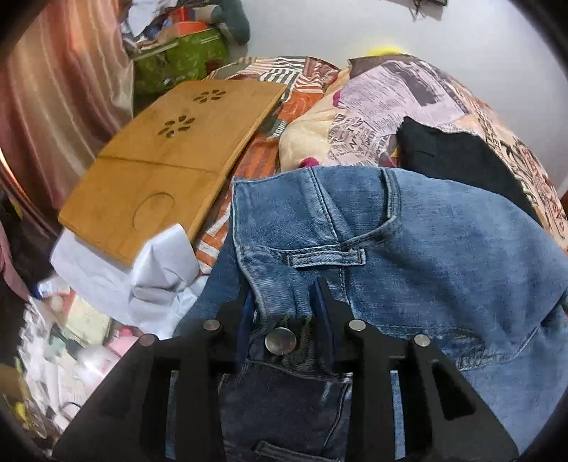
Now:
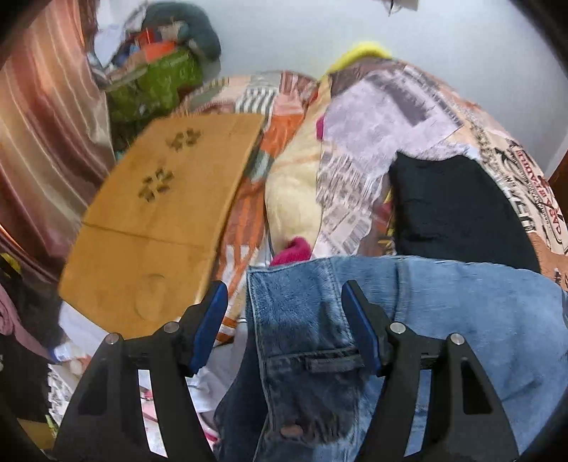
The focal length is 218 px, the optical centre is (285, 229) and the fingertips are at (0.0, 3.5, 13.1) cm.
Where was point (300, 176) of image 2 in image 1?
[314, 129]
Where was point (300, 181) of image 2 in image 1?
[314, 132]
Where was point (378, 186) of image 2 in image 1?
[386, 143]
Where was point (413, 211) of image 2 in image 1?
[416, 163]
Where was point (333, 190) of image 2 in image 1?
[343, 141]
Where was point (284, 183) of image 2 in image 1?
[298, 132]
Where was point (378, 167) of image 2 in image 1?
[387, 128]
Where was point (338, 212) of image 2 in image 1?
[347, 157]
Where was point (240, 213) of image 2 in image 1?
[253, 156]
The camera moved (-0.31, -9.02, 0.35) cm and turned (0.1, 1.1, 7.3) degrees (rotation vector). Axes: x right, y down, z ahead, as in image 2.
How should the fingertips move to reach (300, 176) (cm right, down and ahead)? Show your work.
Same point in image 1: (314, 129)
Lens distortion: too large to triangulate
Estimated depth: about 33.7 cm
Right of the camera: about 2.5 cm
Down from the camera: about -8.4 cm
From the fingertips = (right, down, depth) - fingertips = (2.5, -8.4, 33.7) - (0.0, 3.5, 13.1) = (2.5, -11.9, 20.6) cm
Between the fingers? no
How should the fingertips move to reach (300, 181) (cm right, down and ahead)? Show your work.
Same point in image 1: (314, 132)
Lens distortion: too large to triangulate
Estimated depth: about 33.0 cm
Right of the camera: about 2.4 cm
Down from the camera: about -7.5 cm
From the fingertips = (right, down, depth) - fingertips = (2.4, -7.5, 33.0) - (0.0, 3.5, 13.1) = (2.4, -11.0, 19.9) cm
Between the fingers? no
